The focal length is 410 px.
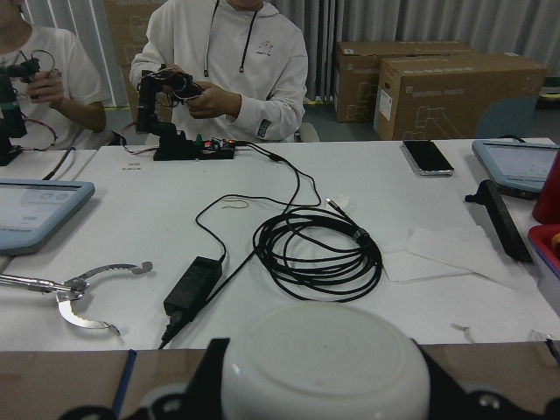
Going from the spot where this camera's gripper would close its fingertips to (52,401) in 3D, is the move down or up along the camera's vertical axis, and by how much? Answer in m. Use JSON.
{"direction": "down", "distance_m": 0.141}

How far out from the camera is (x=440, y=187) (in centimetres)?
88.3

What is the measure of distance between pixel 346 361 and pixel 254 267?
1.927ft

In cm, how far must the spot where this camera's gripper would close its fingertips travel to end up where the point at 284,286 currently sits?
49.5

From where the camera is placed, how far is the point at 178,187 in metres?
0.900

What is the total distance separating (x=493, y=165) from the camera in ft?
2.916

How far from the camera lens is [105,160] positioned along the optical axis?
101.0cm

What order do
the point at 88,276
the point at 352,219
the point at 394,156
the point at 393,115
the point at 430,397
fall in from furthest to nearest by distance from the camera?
the point at 393,115
the point at 394,156
the point at 352,219
the point at 88,276
the point at 430,397

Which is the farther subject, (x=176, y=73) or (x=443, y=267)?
(x=176, y=73)

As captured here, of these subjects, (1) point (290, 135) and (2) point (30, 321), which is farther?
(1) point (290, 135)

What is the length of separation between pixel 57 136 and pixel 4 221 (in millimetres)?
684

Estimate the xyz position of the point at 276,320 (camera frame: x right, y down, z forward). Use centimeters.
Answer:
(-0.2, 3.4, 12.7)

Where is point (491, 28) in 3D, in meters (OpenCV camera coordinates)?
(1.545, -1.341, 2.989)

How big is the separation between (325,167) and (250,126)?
0.408m

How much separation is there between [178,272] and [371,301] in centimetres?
31.7

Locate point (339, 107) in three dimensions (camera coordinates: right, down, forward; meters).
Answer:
(0.417, -0.738, 2.919)

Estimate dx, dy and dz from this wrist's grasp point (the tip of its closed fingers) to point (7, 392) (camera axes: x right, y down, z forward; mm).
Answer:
(-303, 136, 268)

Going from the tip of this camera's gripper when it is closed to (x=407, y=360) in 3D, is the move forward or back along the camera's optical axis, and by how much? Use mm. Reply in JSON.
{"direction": "back", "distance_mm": 50}

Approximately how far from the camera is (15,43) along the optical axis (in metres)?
1.221

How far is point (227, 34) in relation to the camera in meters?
1.282

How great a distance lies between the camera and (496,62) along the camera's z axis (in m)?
2.512

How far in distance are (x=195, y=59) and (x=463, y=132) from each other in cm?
191.7

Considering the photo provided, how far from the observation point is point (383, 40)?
302.1 cm

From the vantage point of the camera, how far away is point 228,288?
2.135 feet

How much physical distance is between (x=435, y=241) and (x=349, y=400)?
0.688 m

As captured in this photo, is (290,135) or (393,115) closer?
(290,135)

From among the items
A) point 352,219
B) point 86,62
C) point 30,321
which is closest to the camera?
point 30,321
